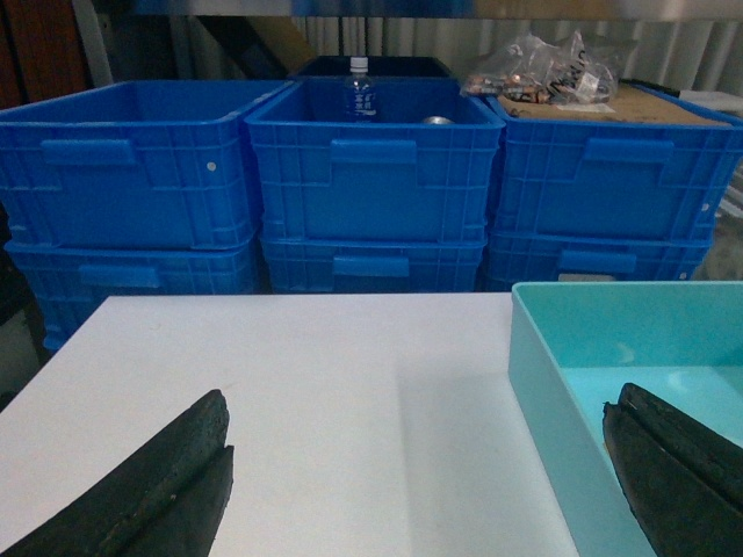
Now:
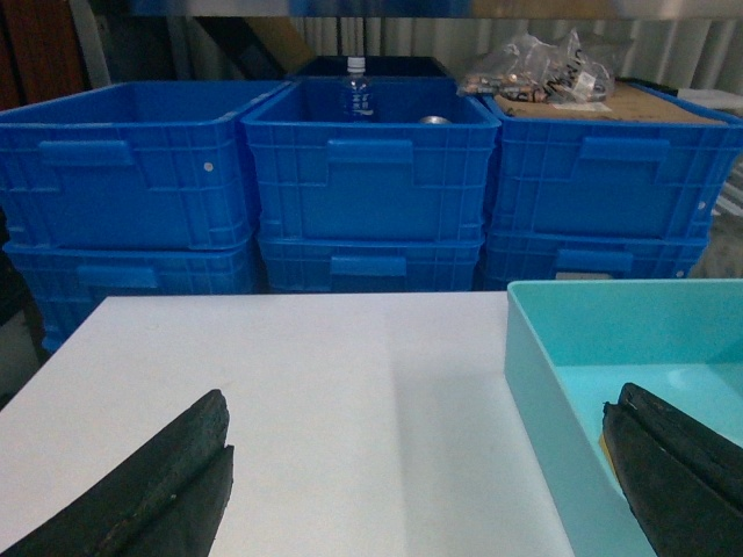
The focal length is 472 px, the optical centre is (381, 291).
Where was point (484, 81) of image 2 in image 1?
[487, 82]
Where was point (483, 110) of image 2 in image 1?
[487, 111]
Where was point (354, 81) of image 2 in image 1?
[357, 81]
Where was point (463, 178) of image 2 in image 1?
[467, 178]
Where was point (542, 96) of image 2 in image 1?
[546, 97]
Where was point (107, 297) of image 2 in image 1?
[109, 297]
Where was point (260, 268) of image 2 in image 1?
[263, 268]
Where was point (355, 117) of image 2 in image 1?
[358, 117]
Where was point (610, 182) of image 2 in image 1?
[613, 184]
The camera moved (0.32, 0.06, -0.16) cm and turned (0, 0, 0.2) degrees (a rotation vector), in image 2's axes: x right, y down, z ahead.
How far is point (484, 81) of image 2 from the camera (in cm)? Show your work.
In image 1: (487, 82)
Lens distortion: small
Without the rotation = (487, 82) rotated by (0, 0, -0.2) degrees = (486, 82)
Shift in x = 486 - 484 = 2 px, too small to triangulate
Depth ~ 74.8 cm
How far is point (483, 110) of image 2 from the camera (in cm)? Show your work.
In image 1: (487, 111)
Lens distortion: small
Without the rotation = (487, 111) rotated by (0, 0, -0.2) degrees = (486, 111)
Shift in x = 486 - 483 = 3 px, too small to triangulate
Depth ~ 63.1 cm
